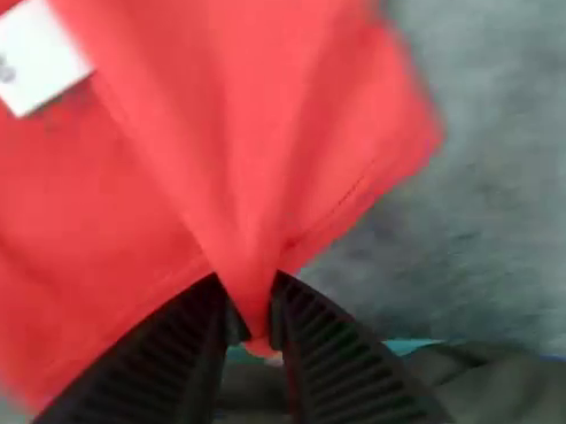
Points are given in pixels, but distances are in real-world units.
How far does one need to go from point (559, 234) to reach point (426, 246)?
6.4cm

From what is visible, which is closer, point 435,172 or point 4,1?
point 4,1

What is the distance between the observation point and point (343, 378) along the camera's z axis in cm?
9.4

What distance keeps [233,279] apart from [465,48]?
12.6cm

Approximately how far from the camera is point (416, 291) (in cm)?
22.4

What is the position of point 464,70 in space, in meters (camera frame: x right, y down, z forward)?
(0.068, -0.053, 0.193)

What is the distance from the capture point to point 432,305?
22.9 cm

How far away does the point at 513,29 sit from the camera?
0.627 ft

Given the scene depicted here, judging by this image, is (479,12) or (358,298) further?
(358,298)

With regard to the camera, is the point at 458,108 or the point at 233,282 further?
the point at 458,108

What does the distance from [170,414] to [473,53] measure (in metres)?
0.166

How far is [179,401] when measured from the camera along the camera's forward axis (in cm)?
8.8

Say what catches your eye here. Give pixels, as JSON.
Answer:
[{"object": "small white label", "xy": [24, 69]}]

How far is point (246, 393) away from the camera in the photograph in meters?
0.178

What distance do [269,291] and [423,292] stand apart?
114mm

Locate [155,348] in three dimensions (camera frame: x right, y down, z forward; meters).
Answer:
(-0.024, 0.026, 0.099)

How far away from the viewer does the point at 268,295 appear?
0.130 m

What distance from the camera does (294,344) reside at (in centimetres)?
10.5
